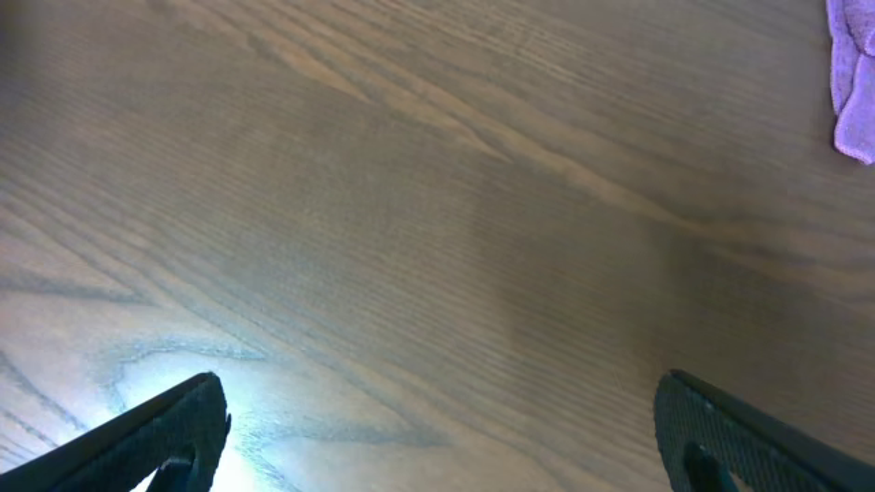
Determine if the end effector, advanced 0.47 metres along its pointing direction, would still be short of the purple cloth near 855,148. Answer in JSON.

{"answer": false}

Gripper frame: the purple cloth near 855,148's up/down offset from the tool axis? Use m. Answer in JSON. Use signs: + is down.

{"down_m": -0.004}

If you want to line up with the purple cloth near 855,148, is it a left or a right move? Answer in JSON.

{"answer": "right"}

